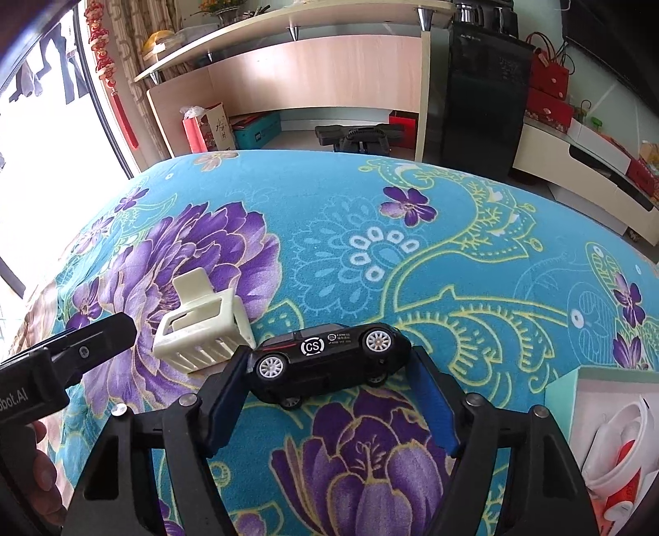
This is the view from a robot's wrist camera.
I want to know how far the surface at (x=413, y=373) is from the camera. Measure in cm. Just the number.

10.1

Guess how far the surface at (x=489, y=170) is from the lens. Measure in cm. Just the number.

84.7

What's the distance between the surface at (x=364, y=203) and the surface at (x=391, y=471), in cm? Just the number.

17.5

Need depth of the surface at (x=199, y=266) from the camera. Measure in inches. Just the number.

6.8

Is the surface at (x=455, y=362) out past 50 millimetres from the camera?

yes

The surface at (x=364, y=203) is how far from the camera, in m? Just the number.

0.185

